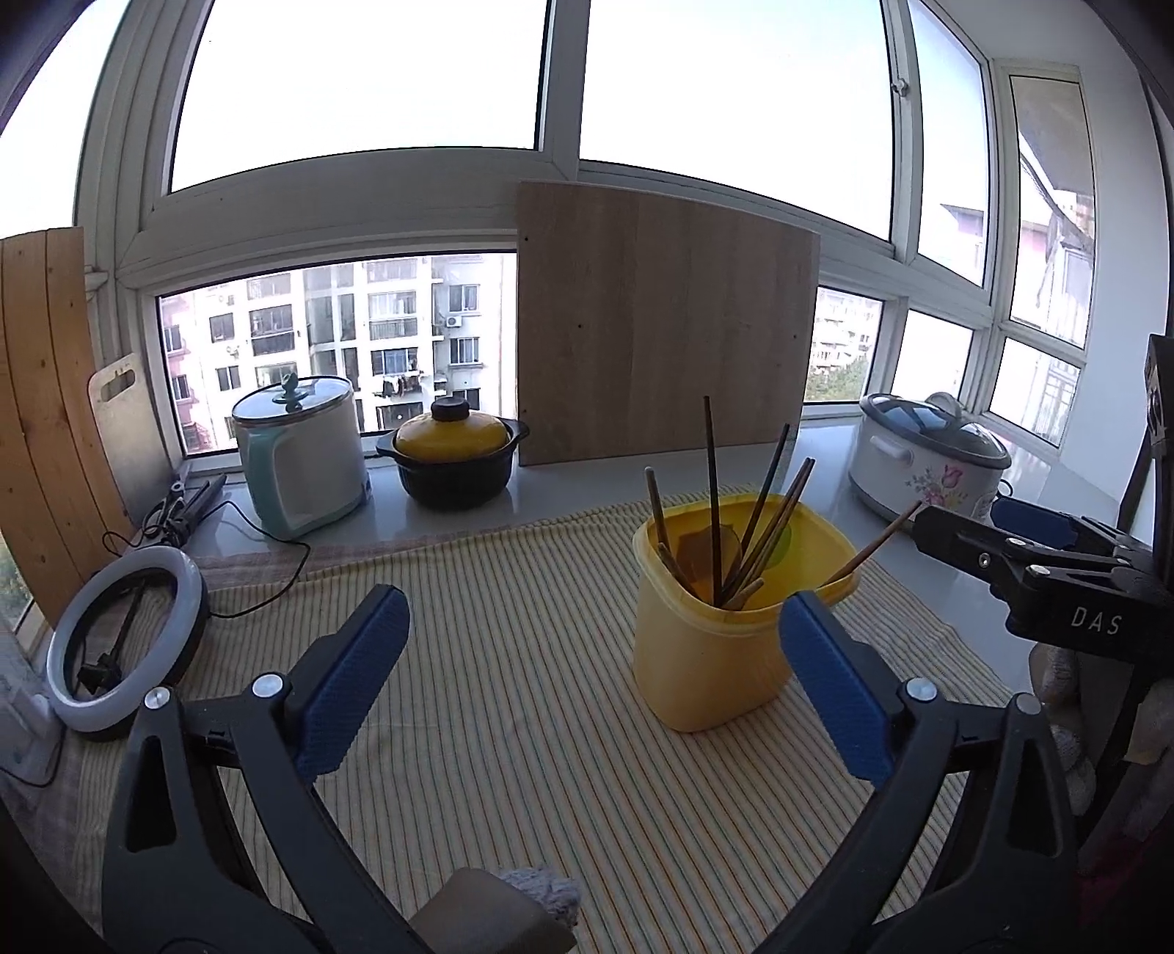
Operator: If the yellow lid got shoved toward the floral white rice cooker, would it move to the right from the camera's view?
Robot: yes
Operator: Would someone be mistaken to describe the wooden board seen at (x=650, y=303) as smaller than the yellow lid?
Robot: yes
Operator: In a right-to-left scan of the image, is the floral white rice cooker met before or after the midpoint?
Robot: before
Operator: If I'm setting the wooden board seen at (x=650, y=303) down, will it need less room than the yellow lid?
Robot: no
